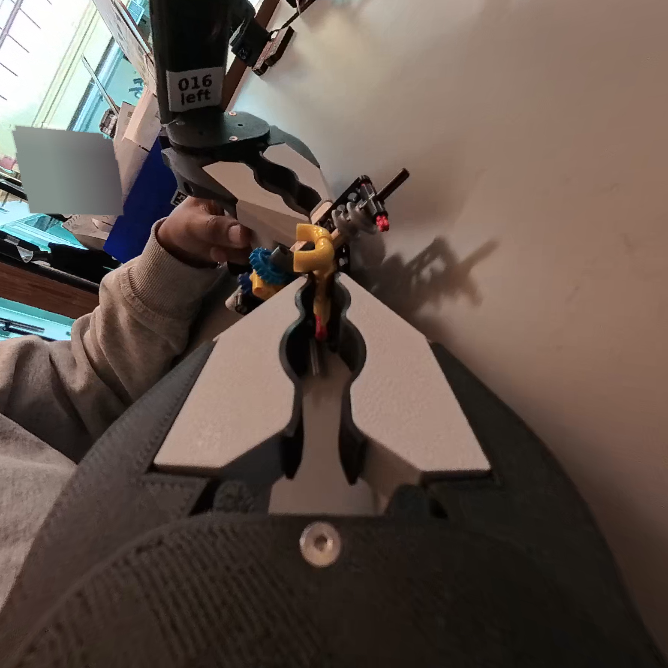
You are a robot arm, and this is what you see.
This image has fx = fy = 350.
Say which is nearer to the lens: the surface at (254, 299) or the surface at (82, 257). The surface at (254, 299)
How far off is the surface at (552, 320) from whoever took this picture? Roughly 4.6 in
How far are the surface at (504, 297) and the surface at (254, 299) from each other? Roughly 4.6 in
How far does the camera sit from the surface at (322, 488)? Roughly 6.7 in
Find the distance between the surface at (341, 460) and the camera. Roughly 3.3 in
